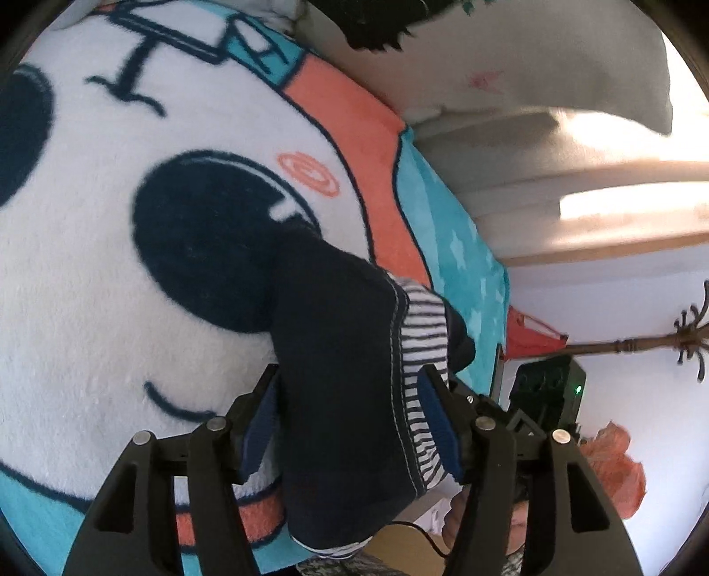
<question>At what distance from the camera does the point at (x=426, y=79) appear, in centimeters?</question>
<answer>The point at (x=426, y=79) sits about 16.3 cm away.</answer>
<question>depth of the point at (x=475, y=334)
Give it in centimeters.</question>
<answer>About 39.7 cm.</answer>
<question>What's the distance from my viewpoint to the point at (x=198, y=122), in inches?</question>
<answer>Approximately 4.0 in.</answer>
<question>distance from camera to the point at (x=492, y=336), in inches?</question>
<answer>Roughly 20.1 in from the viewpoint.</answer>
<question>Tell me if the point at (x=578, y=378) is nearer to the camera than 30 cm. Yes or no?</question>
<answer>Yes</answer>
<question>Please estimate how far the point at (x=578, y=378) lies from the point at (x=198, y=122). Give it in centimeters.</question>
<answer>roughly 32.1 cm</answer>
